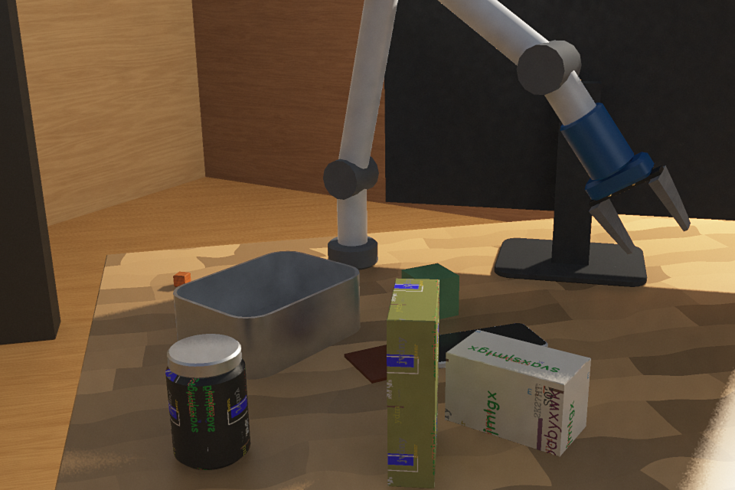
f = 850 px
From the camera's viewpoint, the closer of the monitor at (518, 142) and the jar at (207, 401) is the jar.
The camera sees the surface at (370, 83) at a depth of 120.5 centimeters.
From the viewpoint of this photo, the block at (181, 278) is 123.3 centimeters away.
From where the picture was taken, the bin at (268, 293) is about 115.7 centimeters away.
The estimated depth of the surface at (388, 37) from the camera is 118.6 centimeters.
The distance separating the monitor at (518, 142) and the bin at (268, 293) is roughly 43.7 centimeters.
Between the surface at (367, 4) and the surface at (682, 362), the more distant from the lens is the surface at (367, 4).
